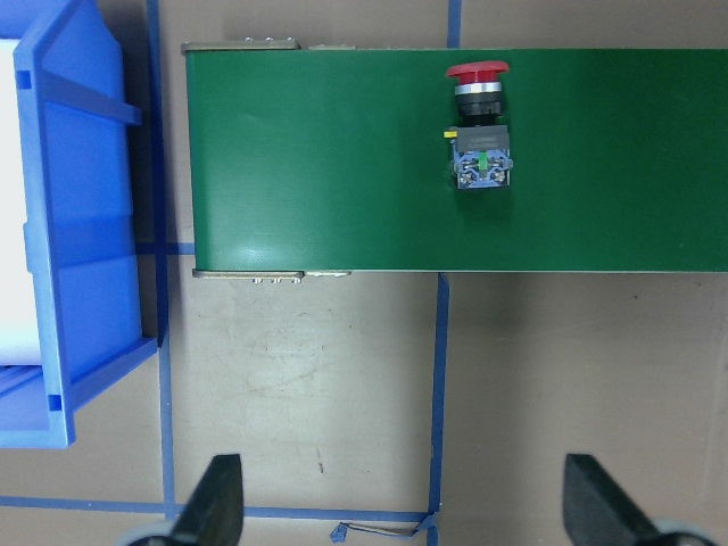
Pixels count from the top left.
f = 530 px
(1) In order to align with the red-capped push-button near <471, 73>, should the arm translate left or right?
Options: right | left
Solution: right
(2) Looking at this photo, what's the depth of the red-capped push-button near <471, 73>?
Options: 74.7 centimetres | 361.1 centimetres | 34.0 centimetres | 164.3 centimetres
Solution: 34.0 centimetres
(3) in gripper-cam coordinates, is the red-capped push-button near <471, 73> an up move or a down move?
Options: up | down
Solution: up
